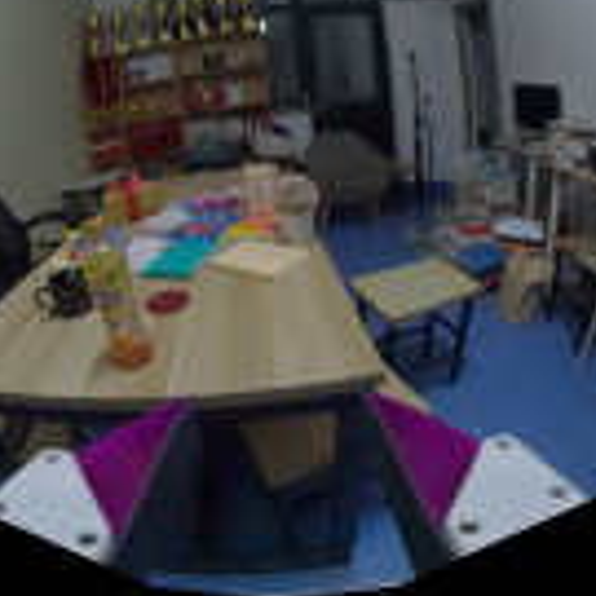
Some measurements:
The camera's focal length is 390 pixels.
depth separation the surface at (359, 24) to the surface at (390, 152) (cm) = 68.6
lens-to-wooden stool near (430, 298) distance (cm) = 125.6
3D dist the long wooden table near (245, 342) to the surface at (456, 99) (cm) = 417.5
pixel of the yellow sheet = (258, 258)
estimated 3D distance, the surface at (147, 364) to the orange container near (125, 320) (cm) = 8.4
